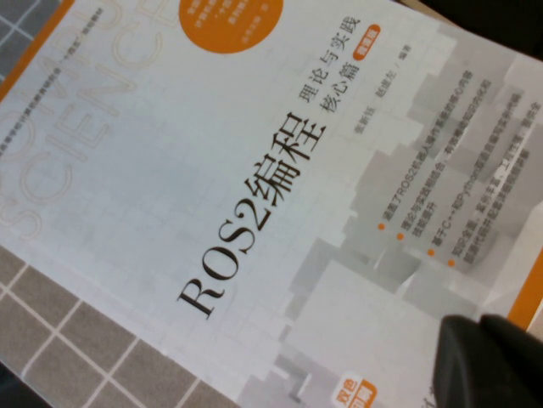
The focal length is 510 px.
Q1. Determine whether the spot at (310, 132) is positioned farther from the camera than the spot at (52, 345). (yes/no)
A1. No

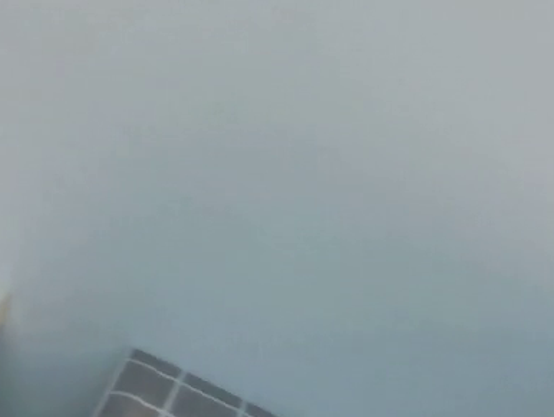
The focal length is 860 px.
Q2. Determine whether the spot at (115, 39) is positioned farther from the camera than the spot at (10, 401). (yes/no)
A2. No

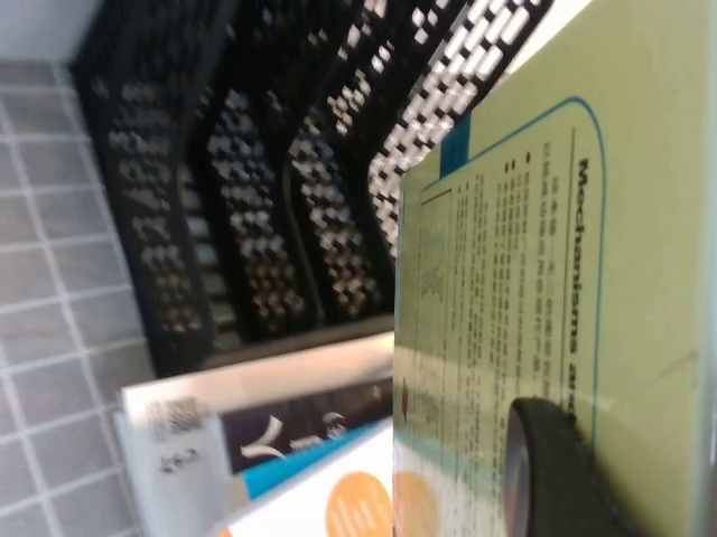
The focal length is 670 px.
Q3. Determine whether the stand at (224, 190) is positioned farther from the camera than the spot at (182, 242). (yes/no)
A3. Yes

